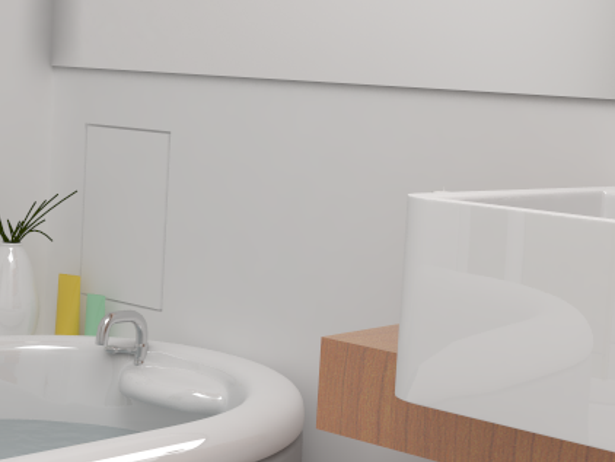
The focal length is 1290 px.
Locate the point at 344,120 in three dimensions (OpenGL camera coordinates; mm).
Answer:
(62, 181, -2116)

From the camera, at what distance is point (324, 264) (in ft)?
7.08

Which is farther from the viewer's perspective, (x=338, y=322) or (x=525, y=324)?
(x=338, y=322)

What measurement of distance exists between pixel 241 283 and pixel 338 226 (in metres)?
0.25

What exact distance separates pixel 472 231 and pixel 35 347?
1.19 meters

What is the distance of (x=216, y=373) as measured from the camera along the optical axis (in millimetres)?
2166

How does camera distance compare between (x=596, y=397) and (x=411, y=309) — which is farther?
(x=411, y=309)

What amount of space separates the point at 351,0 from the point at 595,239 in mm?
974

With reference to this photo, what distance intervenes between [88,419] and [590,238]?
129cm

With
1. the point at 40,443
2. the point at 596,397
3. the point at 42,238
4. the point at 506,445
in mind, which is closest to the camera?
the point at 596,397

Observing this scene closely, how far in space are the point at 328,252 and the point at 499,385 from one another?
0.88 m

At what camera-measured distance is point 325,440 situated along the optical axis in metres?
2.17

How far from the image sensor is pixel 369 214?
6.86 ft

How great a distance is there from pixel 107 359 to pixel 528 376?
3.85ft

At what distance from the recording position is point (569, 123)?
6.03 ft

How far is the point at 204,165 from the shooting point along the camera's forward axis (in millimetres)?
2336

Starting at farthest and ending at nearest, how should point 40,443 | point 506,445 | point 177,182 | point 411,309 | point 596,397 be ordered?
point 177,182 > point 40,443 > point 506,445 > point 411,309 > point 596,397

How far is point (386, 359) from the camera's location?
1623 mm

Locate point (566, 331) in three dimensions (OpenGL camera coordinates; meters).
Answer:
(0.25, -0.10, -1.24)

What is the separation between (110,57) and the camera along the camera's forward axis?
97.6 inches

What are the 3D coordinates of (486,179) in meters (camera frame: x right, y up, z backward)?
(0.27, 0.08, -1.94)

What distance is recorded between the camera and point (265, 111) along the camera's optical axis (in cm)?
223

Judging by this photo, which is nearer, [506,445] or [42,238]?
[506,445]
